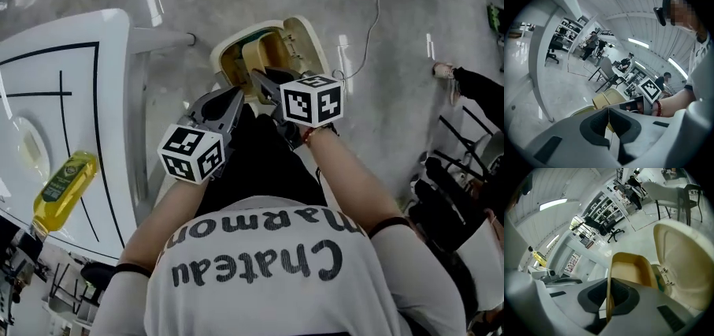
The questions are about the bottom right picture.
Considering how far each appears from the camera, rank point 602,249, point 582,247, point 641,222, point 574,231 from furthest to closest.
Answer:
point 574,231
point 602,249
point 641,222
point 582,247

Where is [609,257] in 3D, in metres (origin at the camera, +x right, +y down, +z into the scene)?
(-0.006, 0.114, 1.220)

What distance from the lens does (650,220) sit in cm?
88.8

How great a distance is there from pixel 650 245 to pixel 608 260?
0.879m

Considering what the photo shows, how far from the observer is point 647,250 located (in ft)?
2.074

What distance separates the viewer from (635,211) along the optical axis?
1982mm

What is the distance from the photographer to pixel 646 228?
87.4 centimetres

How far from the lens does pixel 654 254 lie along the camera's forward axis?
0.530m

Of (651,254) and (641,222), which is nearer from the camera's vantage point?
(651,254)

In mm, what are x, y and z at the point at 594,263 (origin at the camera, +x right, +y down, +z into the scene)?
(-108, 73, 345)

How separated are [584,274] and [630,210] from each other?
3530mm

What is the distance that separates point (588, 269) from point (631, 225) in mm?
1656

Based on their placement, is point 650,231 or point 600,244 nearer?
point 650,231

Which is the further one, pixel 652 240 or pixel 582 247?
pixel 652 240

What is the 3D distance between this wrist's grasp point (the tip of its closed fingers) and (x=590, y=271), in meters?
0.269

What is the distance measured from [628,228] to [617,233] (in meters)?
0.407

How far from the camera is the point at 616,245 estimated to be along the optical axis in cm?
129.7

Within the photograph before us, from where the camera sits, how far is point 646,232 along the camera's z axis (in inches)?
31.91

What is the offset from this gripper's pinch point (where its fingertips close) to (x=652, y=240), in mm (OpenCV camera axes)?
(708, -250, 534)

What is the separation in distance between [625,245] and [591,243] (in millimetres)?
3512

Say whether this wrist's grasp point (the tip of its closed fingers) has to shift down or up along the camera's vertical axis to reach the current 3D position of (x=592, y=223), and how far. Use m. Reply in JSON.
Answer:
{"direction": "up", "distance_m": 0.932}

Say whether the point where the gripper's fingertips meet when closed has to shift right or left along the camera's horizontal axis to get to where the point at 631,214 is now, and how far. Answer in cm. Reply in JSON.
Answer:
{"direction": "right", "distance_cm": 109.6}

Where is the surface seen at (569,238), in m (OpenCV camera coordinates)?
(-0.217, -0.081, 0.224)

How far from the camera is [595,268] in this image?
4.592 ft

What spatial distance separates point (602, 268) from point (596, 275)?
26.4 centimetres

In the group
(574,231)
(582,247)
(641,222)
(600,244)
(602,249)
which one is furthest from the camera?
(574,231)

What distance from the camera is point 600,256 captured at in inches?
62.35
